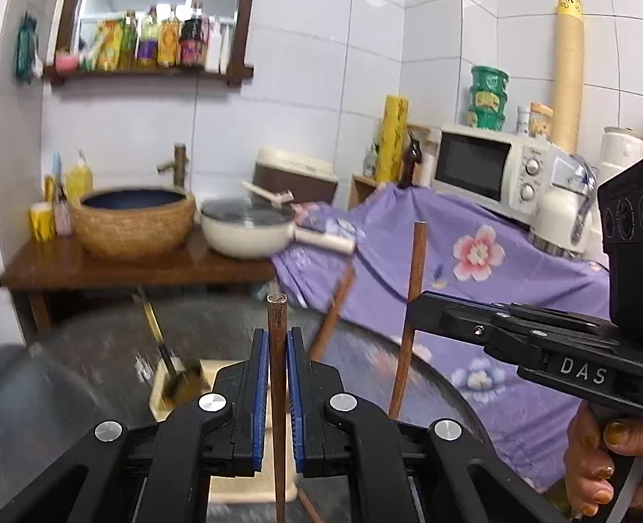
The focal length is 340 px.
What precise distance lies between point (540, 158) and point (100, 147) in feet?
4.658

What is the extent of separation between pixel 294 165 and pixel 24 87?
956mm

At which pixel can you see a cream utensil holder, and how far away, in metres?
[175, 386], 0.255 metres

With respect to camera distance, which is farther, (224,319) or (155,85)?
(155,85)

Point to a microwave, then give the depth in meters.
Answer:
(489, 167), 0.943 meters

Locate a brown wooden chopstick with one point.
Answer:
(278, 430)

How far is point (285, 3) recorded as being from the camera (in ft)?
3.428

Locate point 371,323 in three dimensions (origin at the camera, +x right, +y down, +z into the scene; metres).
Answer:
(0.136, 0.167, 0.891)

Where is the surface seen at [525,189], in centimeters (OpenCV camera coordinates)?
(59.2, -19.6, 82.6)

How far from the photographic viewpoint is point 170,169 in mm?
1110

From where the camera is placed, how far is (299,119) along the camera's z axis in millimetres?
1270

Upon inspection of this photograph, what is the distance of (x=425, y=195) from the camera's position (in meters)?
1.124

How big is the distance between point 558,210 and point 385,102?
2.827ft

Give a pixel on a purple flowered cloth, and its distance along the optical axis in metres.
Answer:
(471,265), 0.881 metres

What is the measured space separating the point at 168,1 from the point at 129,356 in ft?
3.898

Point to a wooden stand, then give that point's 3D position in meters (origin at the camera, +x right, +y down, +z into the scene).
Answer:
(136, 271), at (-0.468, 0.028, 0.769)

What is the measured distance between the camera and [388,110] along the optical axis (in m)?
1.253

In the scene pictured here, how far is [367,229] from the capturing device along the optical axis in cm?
109.4

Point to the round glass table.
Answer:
(438, 392)

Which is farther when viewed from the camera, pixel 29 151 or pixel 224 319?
pixel 29 151

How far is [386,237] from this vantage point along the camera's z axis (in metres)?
1.092

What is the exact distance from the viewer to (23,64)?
0.530 m

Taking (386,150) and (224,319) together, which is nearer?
(224,319)
